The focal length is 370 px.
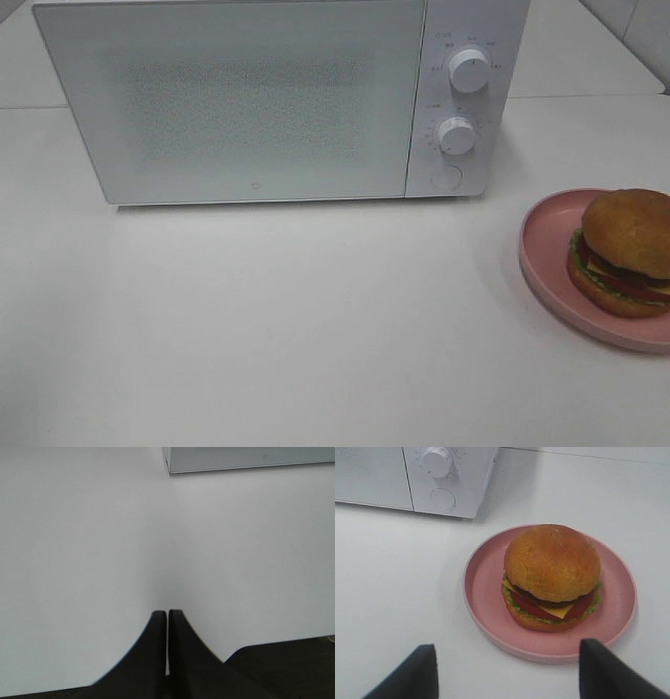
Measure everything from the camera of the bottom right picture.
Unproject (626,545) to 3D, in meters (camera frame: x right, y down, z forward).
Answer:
(0.181, -0.040, 0.536)

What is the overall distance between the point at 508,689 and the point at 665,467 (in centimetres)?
53.0

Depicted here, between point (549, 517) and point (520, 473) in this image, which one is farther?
point (520, 473)

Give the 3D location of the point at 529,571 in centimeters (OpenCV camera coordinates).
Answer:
(2.8, -0.2, 37.6)

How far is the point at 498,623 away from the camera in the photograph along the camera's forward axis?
1.388ft

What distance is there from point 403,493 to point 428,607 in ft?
0.58

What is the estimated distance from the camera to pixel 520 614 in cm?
41.0

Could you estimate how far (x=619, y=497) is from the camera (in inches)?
24.21

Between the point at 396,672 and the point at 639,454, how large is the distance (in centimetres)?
73.6

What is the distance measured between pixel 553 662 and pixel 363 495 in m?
0.36

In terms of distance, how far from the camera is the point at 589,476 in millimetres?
656

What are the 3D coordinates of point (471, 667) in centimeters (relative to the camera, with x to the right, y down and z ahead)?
(-3.4, 10.1, 39.4)

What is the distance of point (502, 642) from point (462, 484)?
22.4 centimetres

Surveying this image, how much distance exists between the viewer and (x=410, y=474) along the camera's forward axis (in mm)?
493

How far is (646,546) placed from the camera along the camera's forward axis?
53.6 cm

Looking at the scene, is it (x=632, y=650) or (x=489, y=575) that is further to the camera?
(x=489, y=575)

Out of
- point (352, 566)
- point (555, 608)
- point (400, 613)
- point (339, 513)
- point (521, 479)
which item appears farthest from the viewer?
point (521, 479)

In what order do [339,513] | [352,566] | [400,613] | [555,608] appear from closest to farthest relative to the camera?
[555,608] → [400,613] → [352,566] → [339,513]

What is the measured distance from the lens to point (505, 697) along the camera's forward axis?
373 mm

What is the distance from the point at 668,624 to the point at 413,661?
40.9 centimetres

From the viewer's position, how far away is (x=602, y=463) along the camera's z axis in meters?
0.69

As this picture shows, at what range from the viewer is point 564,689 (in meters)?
0.38
